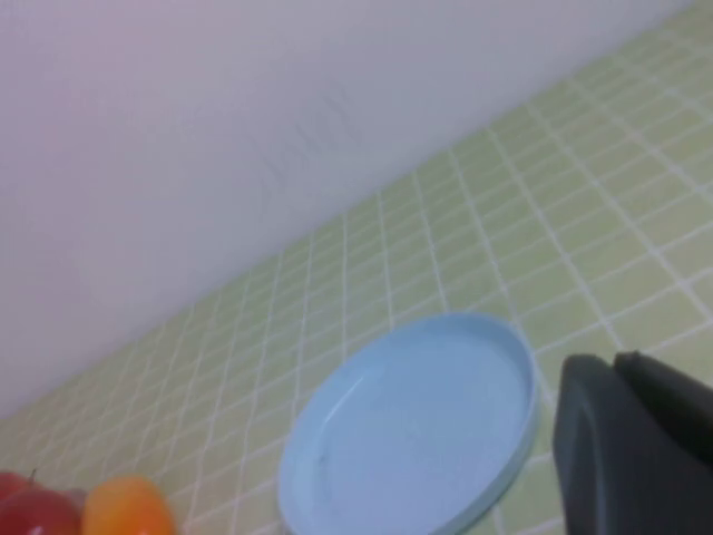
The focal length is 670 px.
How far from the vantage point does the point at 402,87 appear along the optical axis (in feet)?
2.435

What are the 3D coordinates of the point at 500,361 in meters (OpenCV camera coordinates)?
(0.099, 0.054, 0.456)

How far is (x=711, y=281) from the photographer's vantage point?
40.6 centimetres

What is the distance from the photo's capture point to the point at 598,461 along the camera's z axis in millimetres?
88

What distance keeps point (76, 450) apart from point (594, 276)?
1.947ft

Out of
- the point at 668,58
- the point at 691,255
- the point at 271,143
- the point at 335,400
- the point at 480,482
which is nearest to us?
the point at 480,482

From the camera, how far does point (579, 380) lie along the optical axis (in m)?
0.109

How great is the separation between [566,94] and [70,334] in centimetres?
69.2

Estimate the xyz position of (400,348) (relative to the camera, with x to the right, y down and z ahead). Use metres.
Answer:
(0.036, 0.052, 0.534)

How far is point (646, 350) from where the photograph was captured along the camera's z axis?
0.394m

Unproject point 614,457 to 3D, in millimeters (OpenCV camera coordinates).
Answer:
(32, 21, 83)

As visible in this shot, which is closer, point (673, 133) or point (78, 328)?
point (673, 133)

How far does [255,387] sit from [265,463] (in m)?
0.114

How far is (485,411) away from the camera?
1.408 ft

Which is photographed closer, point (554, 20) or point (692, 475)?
point (692, 475)

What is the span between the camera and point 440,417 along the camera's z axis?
1.480ft

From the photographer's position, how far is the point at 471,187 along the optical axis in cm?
69.4

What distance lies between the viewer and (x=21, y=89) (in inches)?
29.18

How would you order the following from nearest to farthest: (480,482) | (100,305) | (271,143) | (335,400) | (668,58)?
(480,482), (335,400), (668,58), (271,143), (100,305)

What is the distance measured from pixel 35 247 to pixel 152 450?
0.341 meters

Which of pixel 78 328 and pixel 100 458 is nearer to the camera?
pixel 100 458

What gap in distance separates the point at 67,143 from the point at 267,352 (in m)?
0.346

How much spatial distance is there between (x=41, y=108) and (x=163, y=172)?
14.3 cm
